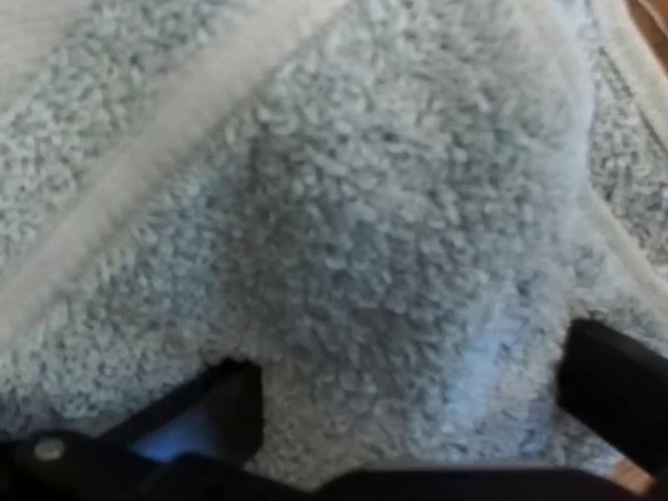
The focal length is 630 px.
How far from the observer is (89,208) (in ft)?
0.401

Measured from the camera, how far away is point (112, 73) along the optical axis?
119 mm

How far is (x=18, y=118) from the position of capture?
0.117 m

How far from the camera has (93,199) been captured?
122 mm

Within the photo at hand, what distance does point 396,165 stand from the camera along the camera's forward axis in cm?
12.4

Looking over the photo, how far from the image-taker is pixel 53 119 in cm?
11.8

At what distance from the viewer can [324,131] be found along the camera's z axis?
12.0 cm

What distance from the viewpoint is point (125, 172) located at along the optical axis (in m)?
0.122

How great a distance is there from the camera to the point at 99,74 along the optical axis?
0.118m

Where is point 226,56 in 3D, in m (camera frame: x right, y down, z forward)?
(-0.021, -0.037, 0.119)
